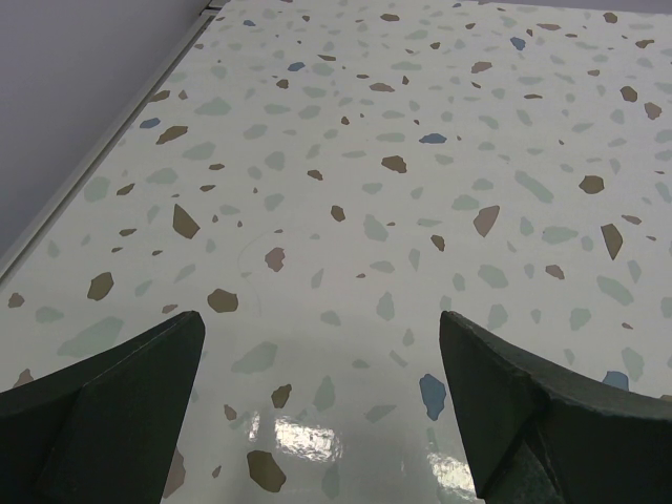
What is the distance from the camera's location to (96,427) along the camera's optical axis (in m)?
0.08

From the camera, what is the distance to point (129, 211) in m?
0.27

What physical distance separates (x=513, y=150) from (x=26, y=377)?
0.33 metres

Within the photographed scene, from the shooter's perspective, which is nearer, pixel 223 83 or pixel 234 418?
pixel 234 418

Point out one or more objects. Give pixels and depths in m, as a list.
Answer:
- speckled table (420, 158): 0.287 m

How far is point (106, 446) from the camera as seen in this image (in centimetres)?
8.6

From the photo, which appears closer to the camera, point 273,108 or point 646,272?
point 646,272

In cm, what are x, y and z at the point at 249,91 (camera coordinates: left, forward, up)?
(7.7, 33.7, 13.5)

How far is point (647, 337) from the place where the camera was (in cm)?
20.8

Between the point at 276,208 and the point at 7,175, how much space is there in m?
0.20

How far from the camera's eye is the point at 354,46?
1.211 feet

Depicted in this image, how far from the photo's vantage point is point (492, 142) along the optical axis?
11.55 inches

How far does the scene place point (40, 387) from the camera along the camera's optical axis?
82mm

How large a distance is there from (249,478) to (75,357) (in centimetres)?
11.5

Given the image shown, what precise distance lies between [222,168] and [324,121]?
0.09 metres

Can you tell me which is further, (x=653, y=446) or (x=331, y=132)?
(x=331, y=132)

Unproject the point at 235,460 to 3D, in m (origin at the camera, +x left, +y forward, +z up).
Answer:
(0.048, 0.184, -0.093)

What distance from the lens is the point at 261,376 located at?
20.5cm
